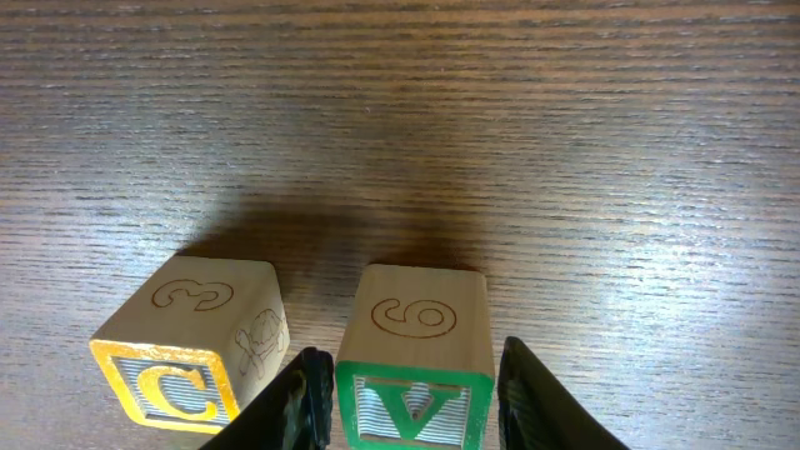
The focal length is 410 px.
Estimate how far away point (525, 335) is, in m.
0.11
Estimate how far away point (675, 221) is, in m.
0.09
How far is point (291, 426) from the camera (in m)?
0.07
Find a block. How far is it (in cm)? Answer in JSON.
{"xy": [190, 345], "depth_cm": 8.2}
